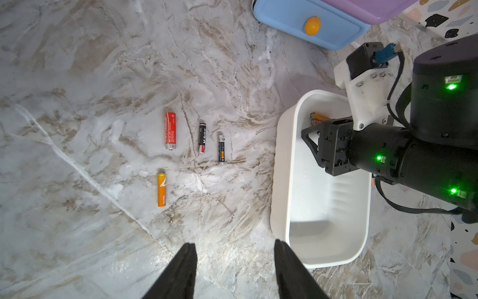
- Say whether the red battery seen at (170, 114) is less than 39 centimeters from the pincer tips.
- yes
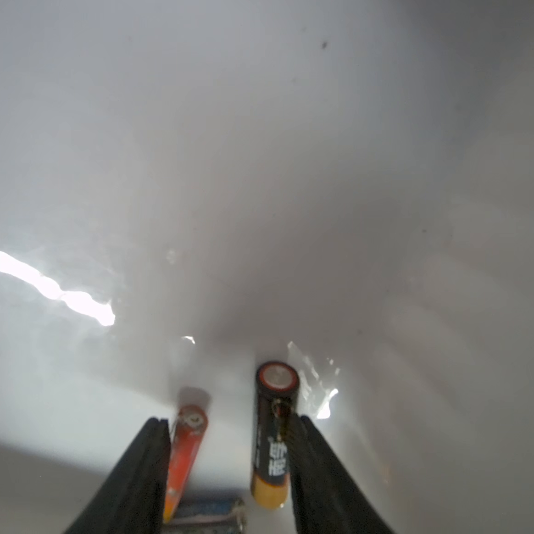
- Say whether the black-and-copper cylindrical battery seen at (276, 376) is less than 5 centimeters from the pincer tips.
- yes
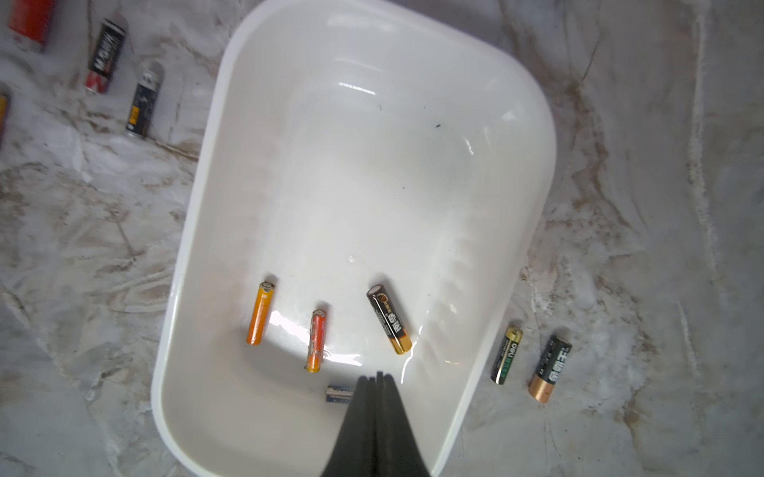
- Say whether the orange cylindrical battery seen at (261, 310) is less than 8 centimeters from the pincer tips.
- no
